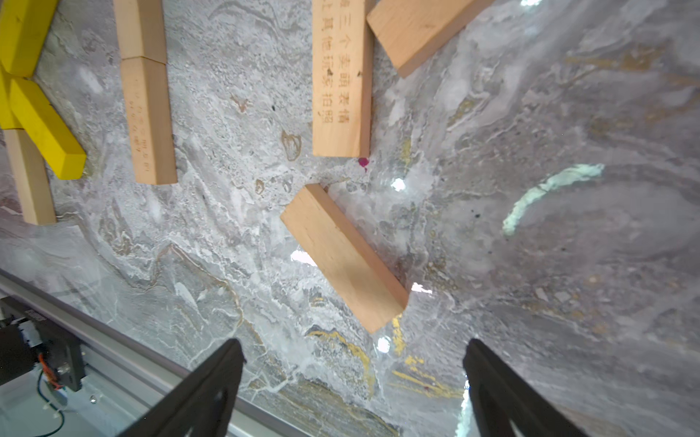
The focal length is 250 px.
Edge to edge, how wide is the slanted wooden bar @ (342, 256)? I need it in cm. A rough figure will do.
Around 3cm.
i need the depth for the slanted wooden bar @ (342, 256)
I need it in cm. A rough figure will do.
Around 12cm.
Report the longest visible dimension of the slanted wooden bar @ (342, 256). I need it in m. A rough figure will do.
Around 0.07m.
